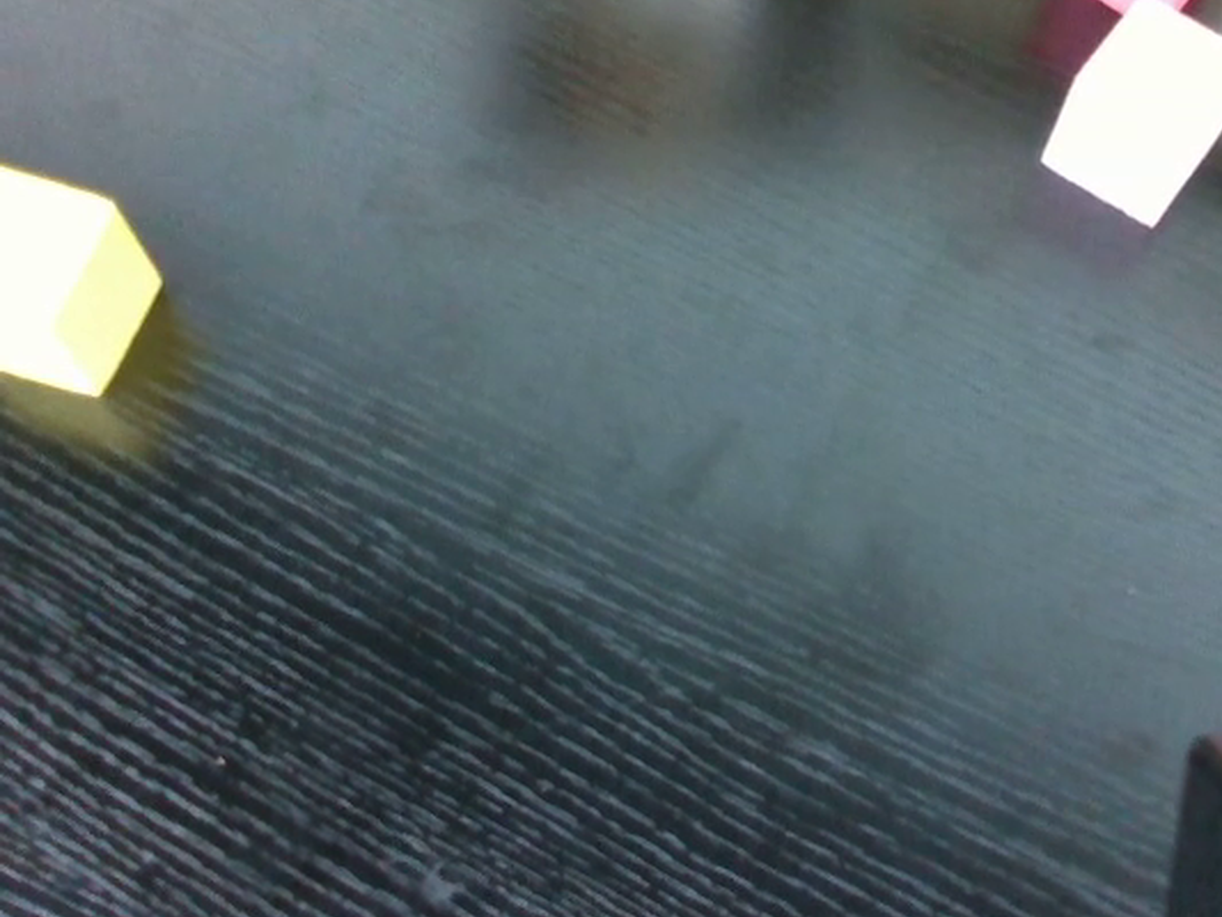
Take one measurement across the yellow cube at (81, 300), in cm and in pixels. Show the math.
Real size ≈ 4.8 cm
Edges: (81, 189), (81, 393)
Size in pixels = 393 - 189 = 204 px
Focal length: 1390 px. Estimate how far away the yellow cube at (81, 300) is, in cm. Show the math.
Depth = focal length · real size / size in pixels = 1390 · 4.8 / 204 = 32.7 cm
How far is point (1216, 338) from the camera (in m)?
0.37
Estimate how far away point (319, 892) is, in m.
0.30
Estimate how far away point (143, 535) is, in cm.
32.5
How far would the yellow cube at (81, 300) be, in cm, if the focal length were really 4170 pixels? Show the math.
Depth = focal length · real size / size in pixels = 4170 · 4.8 / 204 = 98.1 cm
